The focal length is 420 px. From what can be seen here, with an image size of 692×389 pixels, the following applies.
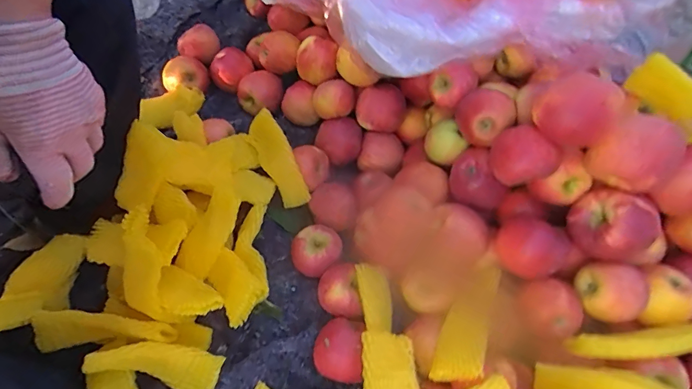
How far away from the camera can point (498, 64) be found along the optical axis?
0.65 metres

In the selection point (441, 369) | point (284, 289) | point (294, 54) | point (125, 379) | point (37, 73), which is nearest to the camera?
point (37, 73)

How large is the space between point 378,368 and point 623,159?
1.165 feet

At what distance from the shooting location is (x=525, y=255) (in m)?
0.53

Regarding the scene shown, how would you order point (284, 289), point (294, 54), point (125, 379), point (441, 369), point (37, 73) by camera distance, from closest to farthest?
point (37, 73)
point (441, 369)
point (125, 379)
point (284, 289)
point (294, 54)

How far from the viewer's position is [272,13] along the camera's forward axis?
0.77 m

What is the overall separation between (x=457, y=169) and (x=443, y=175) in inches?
1.08

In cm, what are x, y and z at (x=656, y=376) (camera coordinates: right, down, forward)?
(34.0, 20.0, 46.0)

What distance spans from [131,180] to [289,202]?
0.23m

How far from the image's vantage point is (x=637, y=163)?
45.8 centimetres

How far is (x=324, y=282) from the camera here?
0.57 m

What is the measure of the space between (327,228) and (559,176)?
12.59 inches

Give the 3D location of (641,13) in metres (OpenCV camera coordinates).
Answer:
(0.366, -0.225, 0.519)

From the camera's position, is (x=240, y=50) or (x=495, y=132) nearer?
(x=495, y=132)

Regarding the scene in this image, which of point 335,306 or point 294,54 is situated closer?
point 335,306

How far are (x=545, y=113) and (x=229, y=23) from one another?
640 mm

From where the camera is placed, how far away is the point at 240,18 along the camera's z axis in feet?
2.83

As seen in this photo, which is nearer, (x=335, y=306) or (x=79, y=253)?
(x=335, y=306)

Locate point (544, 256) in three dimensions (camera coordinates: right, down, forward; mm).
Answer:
(244, 76, 516)

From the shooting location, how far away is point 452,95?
608mm

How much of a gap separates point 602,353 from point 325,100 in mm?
504

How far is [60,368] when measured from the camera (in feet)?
1.73

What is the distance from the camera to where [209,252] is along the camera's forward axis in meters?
0.57
